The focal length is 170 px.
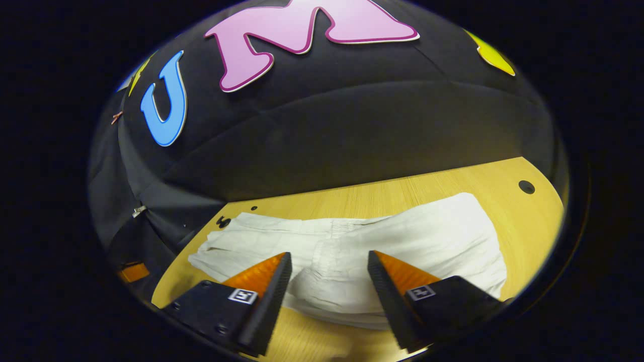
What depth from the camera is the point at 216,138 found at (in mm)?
314

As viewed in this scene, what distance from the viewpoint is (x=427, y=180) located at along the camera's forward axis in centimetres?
30.9

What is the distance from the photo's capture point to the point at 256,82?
0.214 metres

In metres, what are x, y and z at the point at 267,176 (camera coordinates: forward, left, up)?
(0.402, 0.145, 0.024)

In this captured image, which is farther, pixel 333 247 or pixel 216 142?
pixel 216 142

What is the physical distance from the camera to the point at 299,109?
257mm

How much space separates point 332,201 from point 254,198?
0.278 metres

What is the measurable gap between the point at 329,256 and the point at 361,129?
25.1 cm

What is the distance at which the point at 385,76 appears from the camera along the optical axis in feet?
0.616

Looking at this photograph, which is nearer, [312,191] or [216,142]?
[216,142]

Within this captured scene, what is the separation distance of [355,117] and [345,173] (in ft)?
0.482

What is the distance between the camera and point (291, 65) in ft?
0.628

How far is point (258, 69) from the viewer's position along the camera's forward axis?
191mm

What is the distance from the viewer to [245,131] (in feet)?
0.986

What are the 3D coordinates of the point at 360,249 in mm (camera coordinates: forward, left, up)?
(215, -55, -108)

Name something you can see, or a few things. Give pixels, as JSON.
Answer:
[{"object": "gathered waist", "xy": [327, 282]}]

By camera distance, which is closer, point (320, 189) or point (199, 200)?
point (320, 189)

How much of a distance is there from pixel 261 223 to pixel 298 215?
111mm
